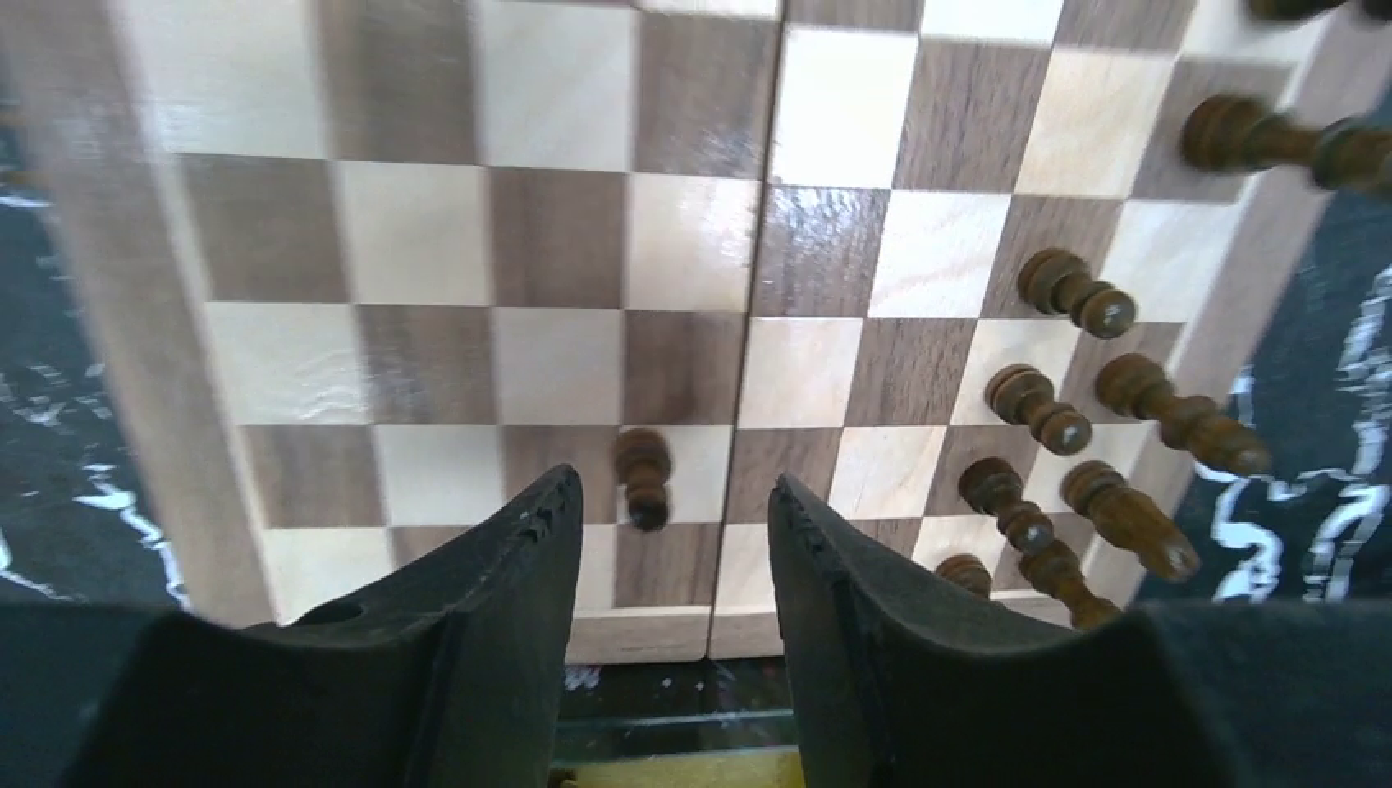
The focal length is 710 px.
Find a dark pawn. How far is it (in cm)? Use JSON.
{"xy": [1056, 283], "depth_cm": 16.3}
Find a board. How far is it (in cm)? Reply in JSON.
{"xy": [471, 233], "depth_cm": 15.0}
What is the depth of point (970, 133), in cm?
15.3
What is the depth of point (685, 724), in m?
0.203
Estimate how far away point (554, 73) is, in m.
0.138
